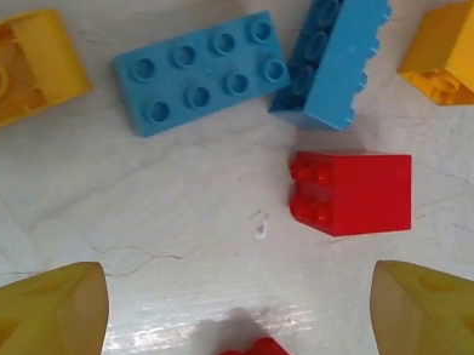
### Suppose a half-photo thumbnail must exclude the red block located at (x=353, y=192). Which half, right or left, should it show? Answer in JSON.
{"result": "left"}

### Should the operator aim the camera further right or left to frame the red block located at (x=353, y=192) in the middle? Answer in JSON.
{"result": "right"}

